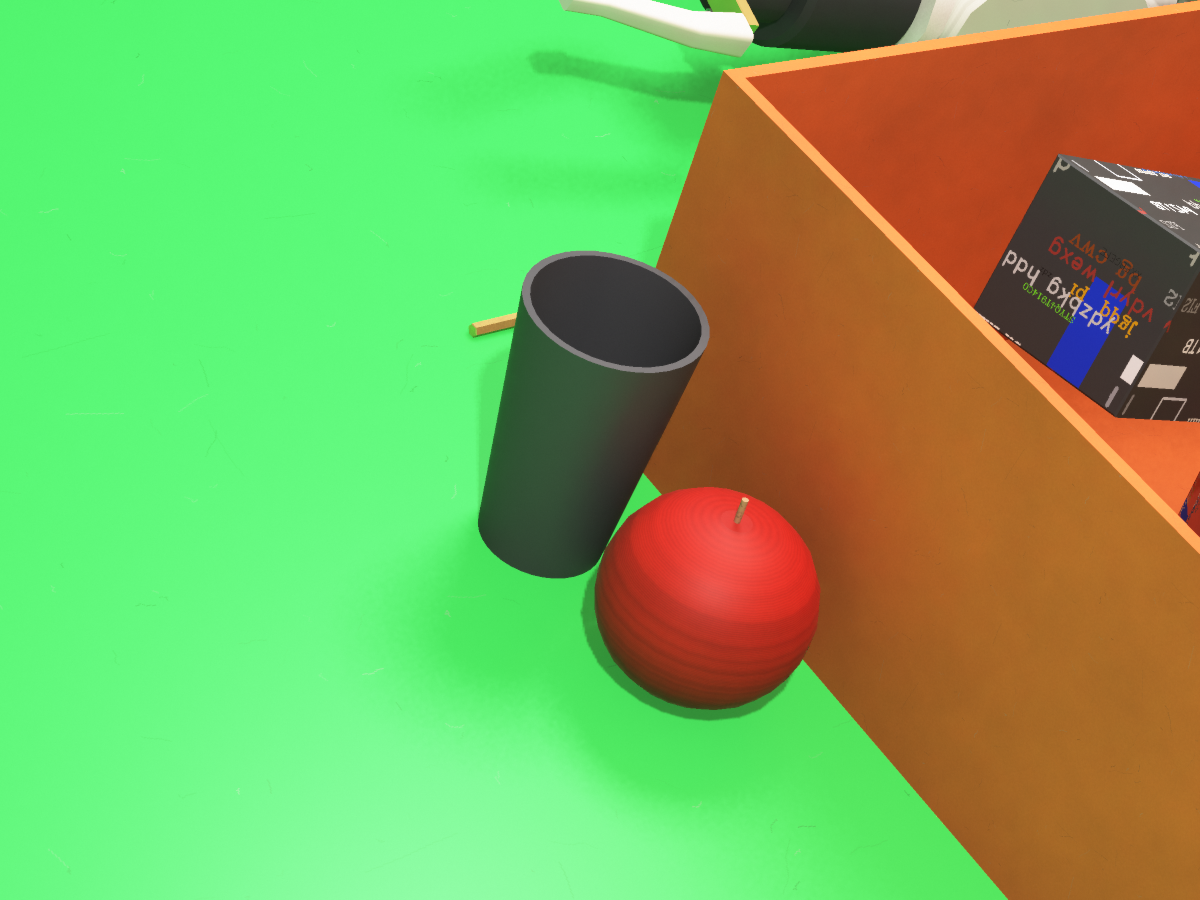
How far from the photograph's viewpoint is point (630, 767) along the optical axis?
112.3cm

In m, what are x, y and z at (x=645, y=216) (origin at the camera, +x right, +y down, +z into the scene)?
(0.020, -0.101, 1.390)

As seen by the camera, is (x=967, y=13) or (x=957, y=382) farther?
(x=967, y=13)

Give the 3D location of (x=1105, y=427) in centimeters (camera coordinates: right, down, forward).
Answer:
(21.3, -0.9, 135.4)

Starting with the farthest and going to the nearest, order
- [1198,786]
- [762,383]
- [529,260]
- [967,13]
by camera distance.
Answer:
[967,13] > [529,260] > [762,383] > [1198,786]

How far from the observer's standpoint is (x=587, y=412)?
3.705 ft

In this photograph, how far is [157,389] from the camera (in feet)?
3.977

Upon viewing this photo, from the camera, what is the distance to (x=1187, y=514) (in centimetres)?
128.3

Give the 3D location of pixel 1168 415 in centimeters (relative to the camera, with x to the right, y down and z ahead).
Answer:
(20.1, -1.2, 113.4)

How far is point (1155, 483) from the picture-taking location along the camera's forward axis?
133.3 cm

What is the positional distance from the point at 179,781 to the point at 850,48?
0.551 m

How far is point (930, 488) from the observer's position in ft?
3.659

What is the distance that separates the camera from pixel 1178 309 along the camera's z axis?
1.094 meters

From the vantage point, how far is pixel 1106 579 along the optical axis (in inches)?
41.44

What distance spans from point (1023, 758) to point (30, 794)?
1.102 ft

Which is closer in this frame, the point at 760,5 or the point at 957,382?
the point at 957,382

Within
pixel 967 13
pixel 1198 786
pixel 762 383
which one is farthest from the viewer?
pixel 967 13

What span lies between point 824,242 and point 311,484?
214 mm

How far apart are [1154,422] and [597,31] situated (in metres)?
0.327

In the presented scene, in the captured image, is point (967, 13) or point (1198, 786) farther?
point (967, 13)

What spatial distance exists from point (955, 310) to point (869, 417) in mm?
64

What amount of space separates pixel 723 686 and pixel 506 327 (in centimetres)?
23.6

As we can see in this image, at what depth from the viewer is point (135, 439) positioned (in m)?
1.187
